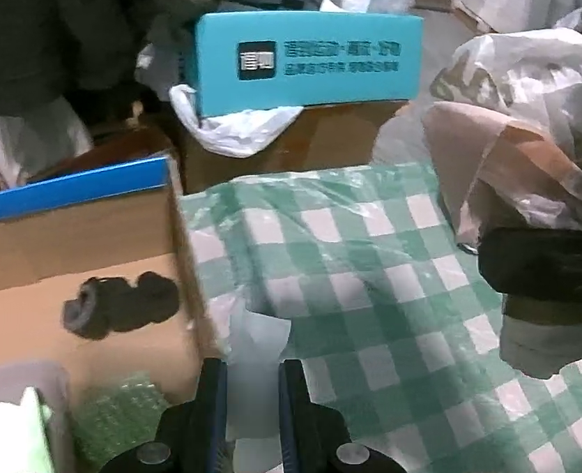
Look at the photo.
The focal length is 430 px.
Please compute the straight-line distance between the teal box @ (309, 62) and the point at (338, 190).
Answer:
About 23.1 centimetres.
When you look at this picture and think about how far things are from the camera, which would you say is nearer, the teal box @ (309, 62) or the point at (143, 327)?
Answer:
The point at (143, 327).
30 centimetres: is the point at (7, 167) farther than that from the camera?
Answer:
Yes.
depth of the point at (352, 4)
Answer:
About 55.7 centimetres.
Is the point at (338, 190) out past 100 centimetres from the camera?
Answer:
No.
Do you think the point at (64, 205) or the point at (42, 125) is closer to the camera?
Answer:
The point at (64, 205).
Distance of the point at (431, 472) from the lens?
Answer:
About 27.4 centimetres.
